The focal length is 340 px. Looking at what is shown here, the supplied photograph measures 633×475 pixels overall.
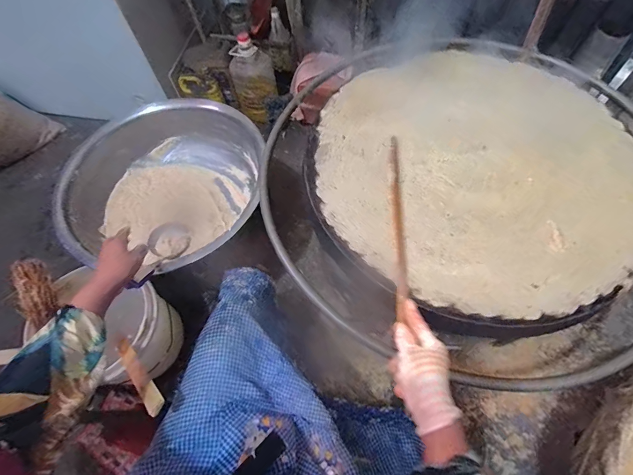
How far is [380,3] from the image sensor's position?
123.7cm

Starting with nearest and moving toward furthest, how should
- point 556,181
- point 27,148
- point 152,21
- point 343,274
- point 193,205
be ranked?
point 556,181
point 343,274
point 193,205
point 152,21
point 27,148

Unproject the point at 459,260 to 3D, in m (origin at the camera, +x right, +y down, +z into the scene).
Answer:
(0.238, 0.039, 0.567)

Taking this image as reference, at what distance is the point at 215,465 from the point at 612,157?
2.786ft

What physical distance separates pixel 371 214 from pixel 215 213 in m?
0.515

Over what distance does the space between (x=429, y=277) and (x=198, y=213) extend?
660 mm

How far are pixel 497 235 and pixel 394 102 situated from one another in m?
0.345

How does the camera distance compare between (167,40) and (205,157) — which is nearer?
(205,157)

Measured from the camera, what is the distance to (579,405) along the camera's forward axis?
912 mm

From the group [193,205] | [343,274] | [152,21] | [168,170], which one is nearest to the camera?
[343,274]

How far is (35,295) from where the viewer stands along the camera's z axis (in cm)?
71.6

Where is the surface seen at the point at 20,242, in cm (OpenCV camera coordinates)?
(-118.6, 2.0, 136.6)

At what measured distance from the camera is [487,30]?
1.178 metres

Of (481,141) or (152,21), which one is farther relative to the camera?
(152,21)

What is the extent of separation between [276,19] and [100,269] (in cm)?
114.1

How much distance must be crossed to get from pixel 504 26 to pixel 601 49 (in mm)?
332

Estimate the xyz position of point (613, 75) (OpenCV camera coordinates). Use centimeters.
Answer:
(91.2, -49.6, 104.5)

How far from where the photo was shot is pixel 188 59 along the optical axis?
1401 mm

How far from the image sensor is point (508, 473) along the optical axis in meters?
0.864

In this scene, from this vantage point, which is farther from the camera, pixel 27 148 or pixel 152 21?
pixel 27 148

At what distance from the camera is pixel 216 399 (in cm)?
52.6

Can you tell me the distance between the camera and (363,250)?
0.575m

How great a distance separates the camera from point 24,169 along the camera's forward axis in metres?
1.639
